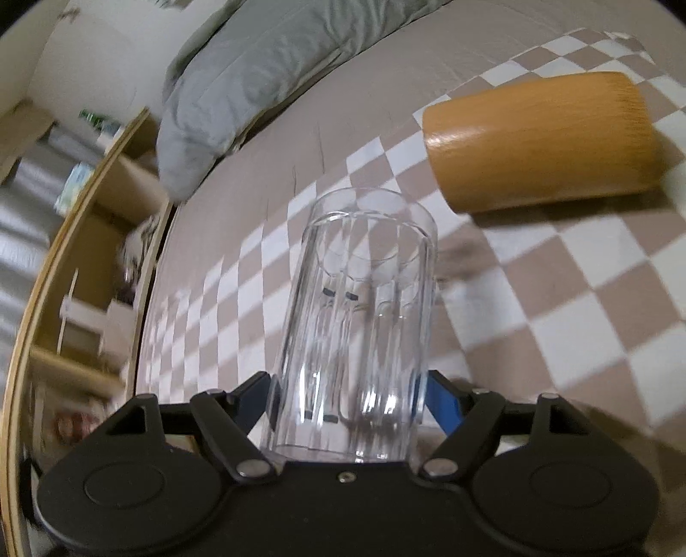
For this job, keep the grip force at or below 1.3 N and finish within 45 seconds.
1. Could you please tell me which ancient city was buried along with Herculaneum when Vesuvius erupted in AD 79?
Pompeii
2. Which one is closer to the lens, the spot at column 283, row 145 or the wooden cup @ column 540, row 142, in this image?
the wooden cup @ column 540, row 142
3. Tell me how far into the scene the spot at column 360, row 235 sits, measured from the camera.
10.7 cm
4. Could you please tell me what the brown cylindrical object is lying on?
A checkered cloth
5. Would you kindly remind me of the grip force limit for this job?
The grip force limit is 1.3 N.
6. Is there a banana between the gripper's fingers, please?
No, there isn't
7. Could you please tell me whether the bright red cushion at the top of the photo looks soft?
The cushion at the top looks soft, but it is grey rather than bright red.
